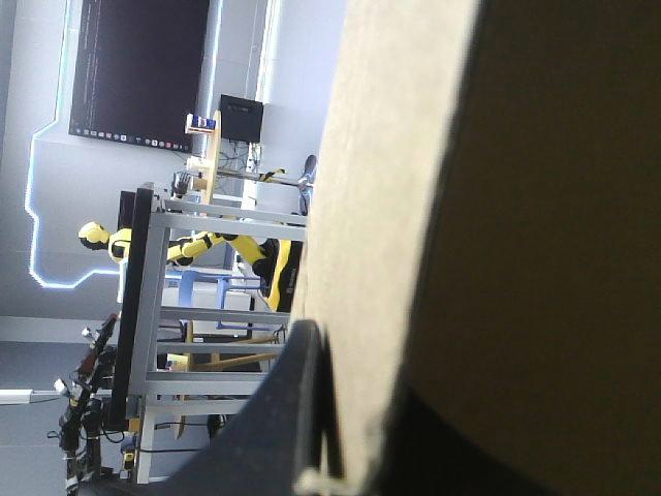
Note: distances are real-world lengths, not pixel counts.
* **distance between the spot at pixel (72, 22) and the spot at pixel (61, 364):** 11.3 ft.
* **closest between the spot at pixel (27, 397) and the spot at pixel (159, 392):** The spot at pixel (159, 392).
* **distance from the spot at pixel (208, 191) to the spot at pixel (159, 392):** 11.3 ft.
* **the spot at pixel (72, 22) depth from viewpoint:** 17.3 ft.
* **the spot at pixel (208, 191) camera distance:** 17.1 ft.
* **depth of the spot at pixel (61, 364):** 16.4 ft.
* **the spot at pixel (57, 104) to the spot at pixel (109, 274) straight line:** 6.1 ft.
